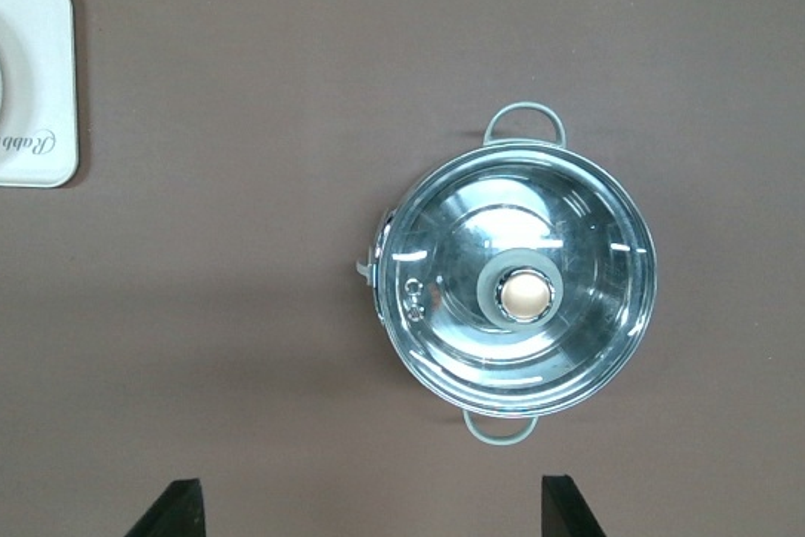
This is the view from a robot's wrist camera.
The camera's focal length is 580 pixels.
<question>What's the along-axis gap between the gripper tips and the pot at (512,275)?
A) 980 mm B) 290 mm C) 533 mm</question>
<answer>B)</answer>
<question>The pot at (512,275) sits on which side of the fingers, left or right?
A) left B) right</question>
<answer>B)</answer>
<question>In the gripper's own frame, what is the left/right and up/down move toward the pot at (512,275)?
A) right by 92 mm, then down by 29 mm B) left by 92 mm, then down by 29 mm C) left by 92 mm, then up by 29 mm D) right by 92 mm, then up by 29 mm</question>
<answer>D)</answer>
